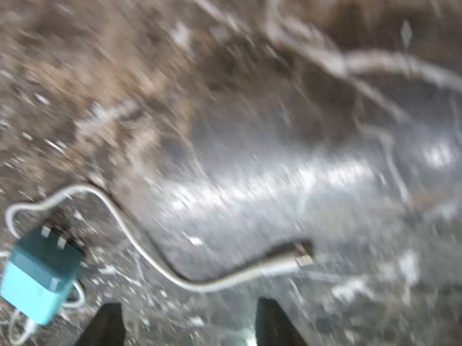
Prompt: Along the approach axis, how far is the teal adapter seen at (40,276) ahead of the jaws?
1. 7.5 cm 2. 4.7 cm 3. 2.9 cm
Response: 1. 7.5 cm

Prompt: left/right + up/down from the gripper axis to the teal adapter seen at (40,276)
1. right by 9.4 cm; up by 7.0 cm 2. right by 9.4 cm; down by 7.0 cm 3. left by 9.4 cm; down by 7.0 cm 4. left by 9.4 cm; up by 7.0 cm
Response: 3. left by 9.4 cm; down by 7.0 cm

